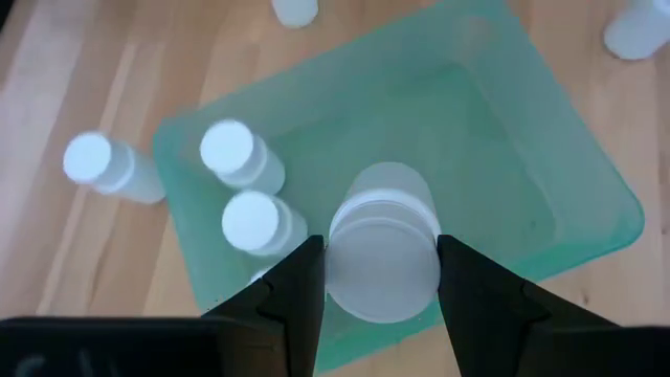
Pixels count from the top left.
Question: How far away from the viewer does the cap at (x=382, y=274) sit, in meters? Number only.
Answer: 0.098

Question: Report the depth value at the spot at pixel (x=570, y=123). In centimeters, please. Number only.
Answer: 20.3

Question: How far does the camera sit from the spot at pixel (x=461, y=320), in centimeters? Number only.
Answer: 8.4

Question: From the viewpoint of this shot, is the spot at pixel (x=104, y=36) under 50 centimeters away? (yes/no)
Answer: yes

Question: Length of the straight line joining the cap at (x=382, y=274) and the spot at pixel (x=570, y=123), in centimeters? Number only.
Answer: 17.8

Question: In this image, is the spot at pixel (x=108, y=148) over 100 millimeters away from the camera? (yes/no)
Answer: yes

